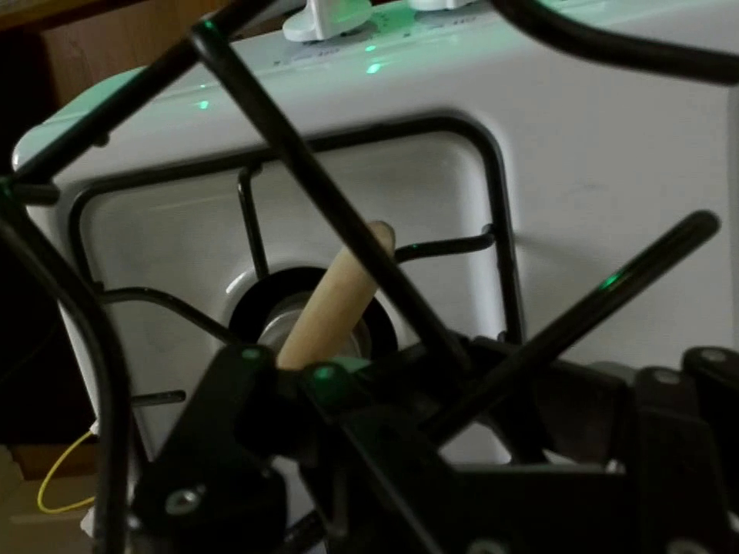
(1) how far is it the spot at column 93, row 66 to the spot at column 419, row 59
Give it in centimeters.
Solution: It comes to 114.9 cm.
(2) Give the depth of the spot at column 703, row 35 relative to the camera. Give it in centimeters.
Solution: It's about 24.2 cm away.
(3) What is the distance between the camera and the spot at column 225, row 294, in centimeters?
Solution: Depth: 32.1 cm.
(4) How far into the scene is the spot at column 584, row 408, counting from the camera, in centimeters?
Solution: Depth: 10.4 cm.
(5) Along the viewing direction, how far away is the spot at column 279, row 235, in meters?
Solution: About 0.307 m.
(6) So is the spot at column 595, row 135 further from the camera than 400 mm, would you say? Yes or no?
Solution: no
